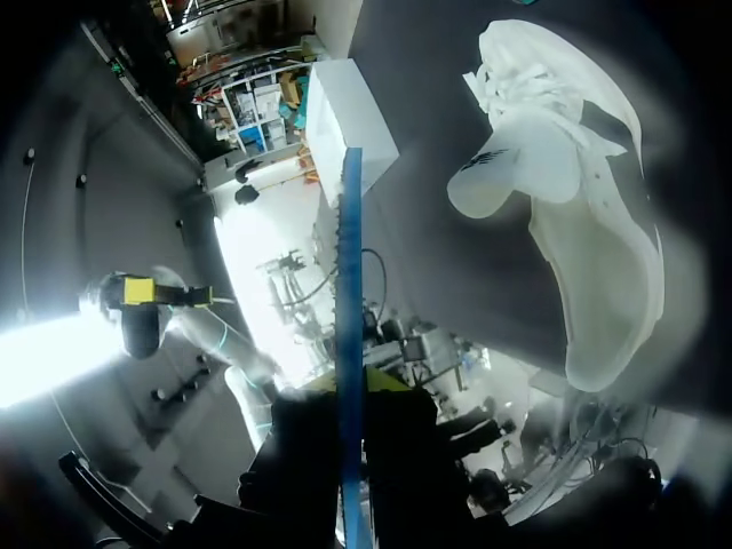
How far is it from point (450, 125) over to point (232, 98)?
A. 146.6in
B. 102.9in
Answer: A
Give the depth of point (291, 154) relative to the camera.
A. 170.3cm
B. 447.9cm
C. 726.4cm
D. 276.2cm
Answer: B
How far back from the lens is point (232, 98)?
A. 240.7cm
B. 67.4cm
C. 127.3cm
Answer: A
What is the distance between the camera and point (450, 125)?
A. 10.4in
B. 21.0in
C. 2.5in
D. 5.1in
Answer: A
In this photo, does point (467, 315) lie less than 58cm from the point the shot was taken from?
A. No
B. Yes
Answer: B
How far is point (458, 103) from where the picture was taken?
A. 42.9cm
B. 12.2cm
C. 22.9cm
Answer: C
